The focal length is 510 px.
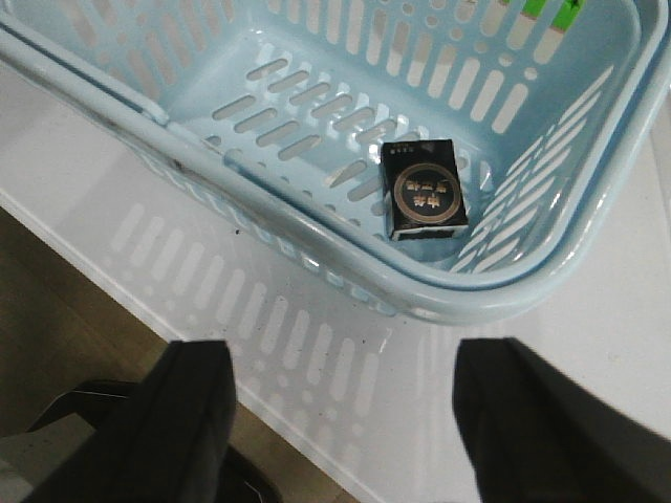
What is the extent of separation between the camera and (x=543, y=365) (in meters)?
0.096

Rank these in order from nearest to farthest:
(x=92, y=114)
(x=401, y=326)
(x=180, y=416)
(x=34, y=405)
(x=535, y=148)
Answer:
(x=180, y=416) → (x=92, y=114) → (x=535, y=148) → (x=401, y=326) → (x=34, y=405)

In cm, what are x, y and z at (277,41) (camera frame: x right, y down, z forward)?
(-4.8, -17.4, 45.6)

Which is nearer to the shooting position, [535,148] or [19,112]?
[535,148]

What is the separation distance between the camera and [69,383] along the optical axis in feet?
3.612

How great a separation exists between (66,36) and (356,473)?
0.324m

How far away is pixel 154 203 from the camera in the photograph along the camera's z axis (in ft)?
1.325

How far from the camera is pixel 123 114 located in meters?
0.219

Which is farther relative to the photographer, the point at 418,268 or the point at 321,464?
the point at 321,464

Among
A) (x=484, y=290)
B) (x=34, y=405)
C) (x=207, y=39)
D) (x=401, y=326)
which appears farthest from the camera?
(x=34, y=405)

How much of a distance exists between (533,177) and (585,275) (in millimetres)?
144

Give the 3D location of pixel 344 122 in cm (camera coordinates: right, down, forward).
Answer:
(1.0, -9.8, 42.9)

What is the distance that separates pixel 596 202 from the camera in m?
0.209

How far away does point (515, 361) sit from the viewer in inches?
4.00

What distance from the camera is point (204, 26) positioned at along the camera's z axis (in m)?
0.409

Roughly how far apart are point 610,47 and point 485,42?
8.7cm

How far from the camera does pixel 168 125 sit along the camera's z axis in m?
0.224

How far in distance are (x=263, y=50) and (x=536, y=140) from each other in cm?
24.2

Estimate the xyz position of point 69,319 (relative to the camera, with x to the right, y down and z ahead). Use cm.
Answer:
(-57.9, 17.6, 114.9)

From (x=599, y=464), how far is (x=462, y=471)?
306 millimetres

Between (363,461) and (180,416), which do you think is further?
(363,461)

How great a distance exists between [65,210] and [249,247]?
14.4 cm

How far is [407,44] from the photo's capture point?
384 millimetres
